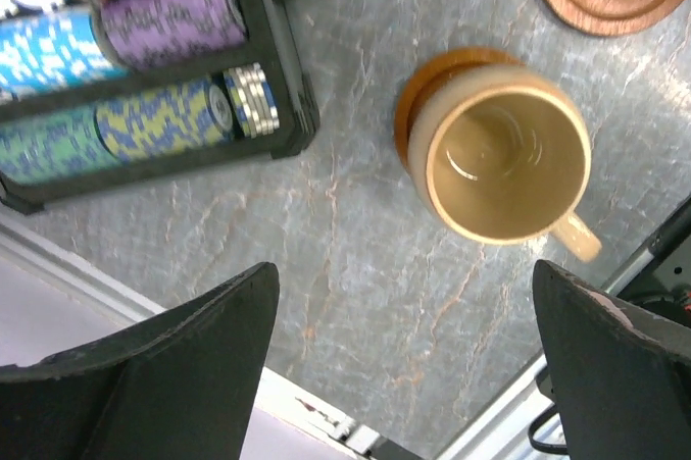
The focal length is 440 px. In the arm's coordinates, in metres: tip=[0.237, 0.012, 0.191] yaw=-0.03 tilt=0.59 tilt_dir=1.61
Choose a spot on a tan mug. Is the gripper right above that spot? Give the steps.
Tan mug: at (496, 153)
Where the gripper would land: (414, 194)
Offset right in the picture ~ 0.055 m
Offset up in the picture ~ 0.013 m
Picture right, in the arm's axes = (cos(yaw), sin(yaw)) = (cos(-0.03), sin(-0.03)) = (1.000, -0.030)
Picture up, in the arm's axes = (-sin(yaw), cos(yaw)) = (0.030, 1.000)
Move = offset right * picture right + offset up * picture up = 0.055 * (1.000, -0.030) + 0.013 * (0.030, 1.000) = (0.055, 0.011) m
New position = tip + move = (0.237, 0.012) + (0.055, 0.011) = (0.292, 0.023) m
Length of the move = sqrt(0.055**2 + 0.011**2) = 0.056 m
Lined up (within 0.02 m)? 0.056 >= 0.02, so no
